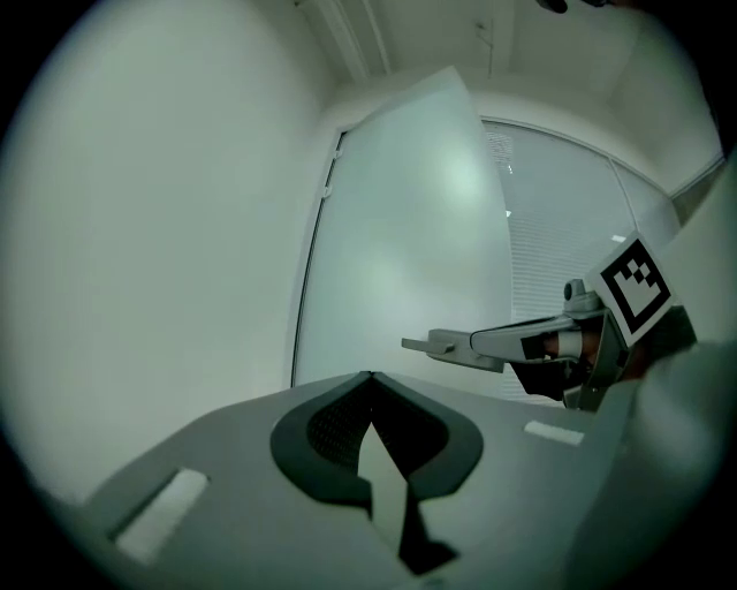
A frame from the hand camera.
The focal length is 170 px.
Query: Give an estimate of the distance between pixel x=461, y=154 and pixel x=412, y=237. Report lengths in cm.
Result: Roughly 57.6 centimeters
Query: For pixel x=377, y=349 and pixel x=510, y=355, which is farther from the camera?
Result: Pixel x=377, y=349
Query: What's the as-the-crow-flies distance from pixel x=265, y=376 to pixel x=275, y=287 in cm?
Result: Roughly 45.6 centimeters
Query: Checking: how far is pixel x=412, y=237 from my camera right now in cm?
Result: Roughly 76.6 centimeters
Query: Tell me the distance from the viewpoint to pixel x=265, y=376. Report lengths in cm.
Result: Roughly 75.4 centimeters
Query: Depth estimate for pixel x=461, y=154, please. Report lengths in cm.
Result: Roughly 72.8 centimeters
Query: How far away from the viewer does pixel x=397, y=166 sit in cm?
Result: Roughly 82.9 centimeters
